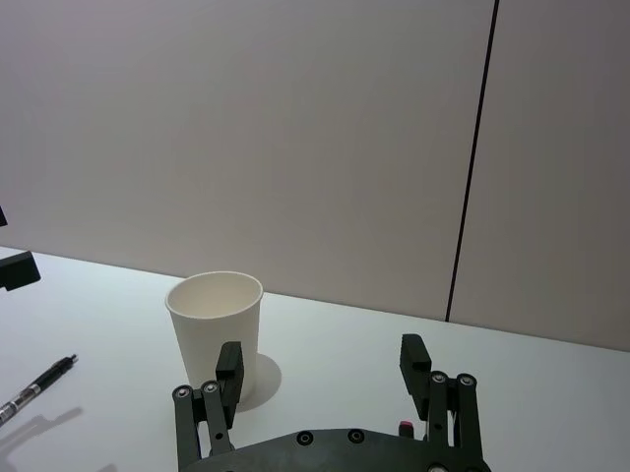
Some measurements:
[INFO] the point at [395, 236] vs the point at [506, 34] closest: The point at [506, 34]
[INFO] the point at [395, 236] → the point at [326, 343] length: 16 centimeters
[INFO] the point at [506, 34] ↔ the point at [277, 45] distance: 25 centimeters
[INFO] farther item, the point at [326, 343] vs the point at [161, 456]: The point at [326, 343]
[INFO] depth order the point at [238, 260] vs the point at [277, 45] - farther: The point at [238, 260]
